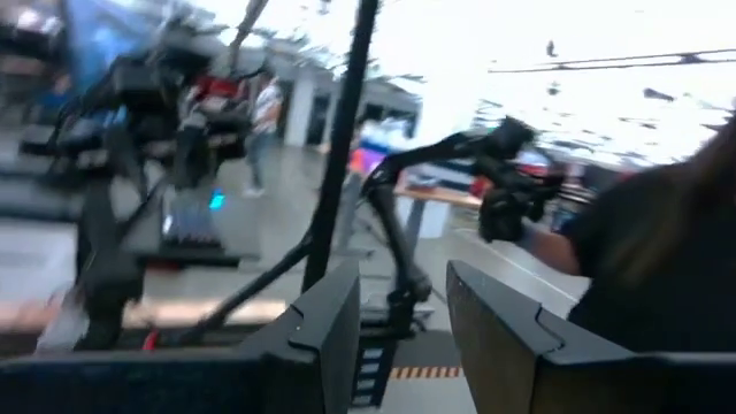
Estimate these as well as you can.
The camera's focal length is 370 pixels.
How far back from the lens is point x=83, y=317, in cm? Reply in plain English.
Relative to the camera, point x=83, y=317 sits at a depth of 63.4 centimeters.
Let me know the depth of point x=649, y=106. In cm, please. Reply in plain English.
The camera is separated from point x=649, y=106 by 399.2 centimeters.
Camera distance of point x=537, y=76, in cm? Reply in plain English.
Point x=537, y=76 sits 455.8 centimeters from the camera.
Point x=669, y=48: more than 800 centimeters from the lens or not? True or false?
False.
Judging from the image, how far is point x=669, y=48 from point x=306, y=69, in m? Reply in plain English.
distance from point x=669, y=48 to point x=306, y=69 is roughly 4.125 meters
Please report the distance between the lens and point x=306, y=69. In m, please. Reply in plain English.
In this image, the depth of point x=306, y=69 is roughly 5.049 meters.
